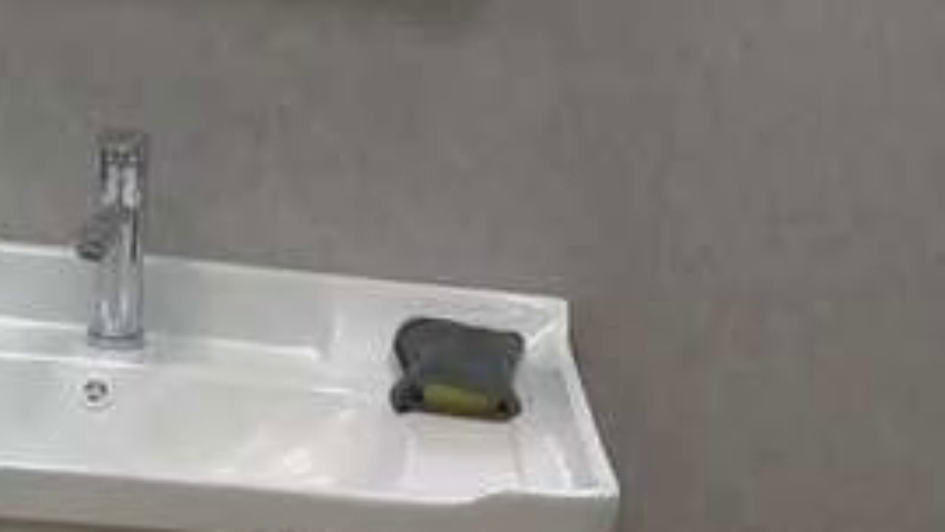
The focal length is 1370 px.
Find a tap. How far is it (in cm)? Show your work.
Pixel: (113, 236)
Edge pixels: (106, 348), (114, 131)
Apparent span = √((114 - 106)² + (348 - 131)²) = 217 px
True span ≈ 19.3 cm
Depth = focal length · true span / apparent span = 1370 · 19.3 / 217 = 121.8 cm
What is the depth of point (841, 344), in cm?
134.2
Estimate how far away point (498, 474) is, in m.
1.002
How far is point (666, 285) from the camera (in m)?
1.318
